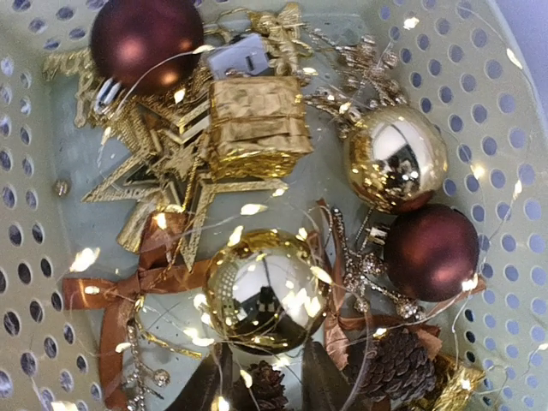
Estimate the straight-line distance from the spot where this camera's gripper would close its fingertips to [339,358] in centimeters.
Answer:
5.2

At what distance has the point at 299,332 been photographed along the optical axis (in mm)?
101

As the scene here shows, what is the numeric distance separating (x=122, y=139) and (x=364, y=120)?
109 mm

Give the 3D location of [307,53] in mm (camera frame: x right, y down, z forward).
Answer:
(22, -79, 137)

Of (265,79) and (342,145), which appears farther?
(342,145)

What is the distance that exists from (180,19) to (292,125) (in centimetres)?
5.9

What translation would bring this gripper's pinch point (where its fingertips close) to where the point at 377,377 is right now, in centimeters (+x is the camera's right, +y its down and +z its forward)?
(4.8, 2.2, 1.3)

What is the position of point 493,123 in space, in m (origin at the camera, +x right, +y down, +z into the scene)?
(0.097, -0.035, 0.096)

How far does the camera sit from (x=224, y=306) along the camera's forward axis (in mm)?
100

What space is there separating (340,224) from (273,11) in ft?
0.380

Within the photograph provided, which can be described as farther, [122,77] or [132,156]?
[132,156]

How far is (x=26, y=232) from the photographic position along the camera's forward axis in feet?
0.291

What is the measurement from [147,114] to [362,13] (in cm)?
13.5

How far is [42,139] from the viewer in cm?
10.8

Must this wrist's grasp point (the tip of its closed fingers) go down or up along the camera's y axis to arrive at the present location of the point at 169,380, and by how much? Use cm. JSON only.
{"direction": "down", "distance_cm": 3.2}

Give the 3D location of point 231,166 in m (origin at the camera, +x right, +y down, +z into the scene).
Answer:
(-0.013, -0.015, 0.109)

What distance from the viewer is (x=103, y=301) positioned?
112 mm

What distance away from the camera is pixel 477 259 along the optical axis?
0.108 metres

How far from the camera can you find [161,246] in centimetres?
11.8

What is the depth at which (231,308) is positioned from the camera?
0.099 meters

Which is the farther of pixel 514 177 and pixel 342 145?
pixel 342 145

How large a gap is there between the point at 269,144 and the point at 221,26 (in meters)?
0.084

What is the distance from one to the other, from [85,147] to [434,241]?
6.50 inches

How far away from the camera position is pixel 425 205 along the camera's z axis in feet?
0.396

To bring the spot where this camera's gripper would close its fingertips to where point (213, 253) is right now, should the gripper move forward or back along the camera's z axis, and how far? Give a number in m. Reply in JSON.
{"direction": "forward", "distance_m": 0.036}
